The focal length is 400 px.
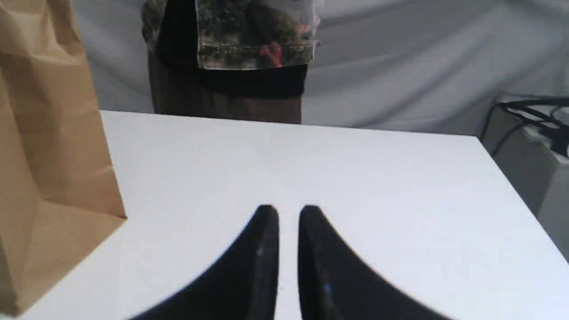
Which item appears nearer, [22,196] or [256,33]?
[22,196]

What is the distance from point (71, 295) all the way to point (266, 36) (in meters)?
0.509

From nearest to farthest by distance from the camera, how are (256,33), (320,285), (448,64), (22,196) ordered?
(320,285) < (22,196) < (256,33) < (448,64)

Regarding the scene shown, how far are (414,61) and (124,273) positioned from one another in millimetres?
873

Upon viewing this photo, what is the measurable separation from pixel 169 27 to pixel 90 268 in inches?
20.57

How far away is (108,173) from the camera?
0.393 metres

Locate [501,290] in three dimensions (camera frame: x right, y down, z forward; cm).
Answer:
(19.2, 13.8, 36.8)

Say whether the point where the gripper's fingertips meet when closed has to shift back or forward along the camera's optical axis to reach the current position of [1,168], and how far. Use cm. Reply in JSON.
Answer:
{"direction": "forward", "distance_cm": 17.8}

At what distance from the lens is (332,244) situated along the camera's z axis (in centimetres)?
9.1

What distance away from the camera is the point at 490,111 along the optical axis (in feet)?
3.442

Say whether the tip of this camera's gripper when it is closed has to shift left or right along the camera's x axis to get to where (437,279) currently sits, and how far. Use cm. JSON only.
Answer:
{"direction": "right", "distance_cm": 13.7}

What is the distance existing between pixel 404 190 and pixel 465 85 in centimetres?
63.4

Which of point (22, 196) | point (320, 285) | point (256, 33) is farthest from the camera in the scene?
point (256, 33)

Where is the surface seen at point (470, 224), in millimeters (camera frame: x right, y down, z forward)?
(204, 98, 456)

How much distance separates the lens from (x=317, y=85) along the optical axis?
1.110 m

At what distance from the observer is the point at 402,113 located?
1.097 metres

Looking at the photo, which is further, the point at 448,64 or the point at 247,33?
the point at 448,64

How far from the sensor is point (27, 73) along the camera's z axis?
312 mm

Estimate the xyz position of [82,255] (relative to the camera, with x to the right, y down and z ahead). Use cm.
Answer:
(-19.4, 11.1, 38.3)

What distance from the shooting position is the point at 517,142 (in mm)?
901

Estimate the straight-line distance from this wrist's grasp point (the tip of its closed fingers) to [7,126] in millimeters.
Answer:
288

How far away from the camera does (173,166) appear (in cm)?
54.9

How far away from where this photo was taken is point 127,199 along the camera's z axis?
47.6 cm

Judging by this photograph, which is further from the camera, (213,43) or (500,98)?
(500,98)

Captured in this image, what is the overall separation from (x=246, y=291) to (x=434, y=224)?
42.5 centimetres

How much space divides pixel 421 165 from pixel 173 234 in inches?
13.79

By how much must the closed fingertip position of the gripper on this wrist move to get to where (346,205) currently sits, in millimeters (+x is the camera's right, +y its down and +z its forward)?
(69, 52, 359)
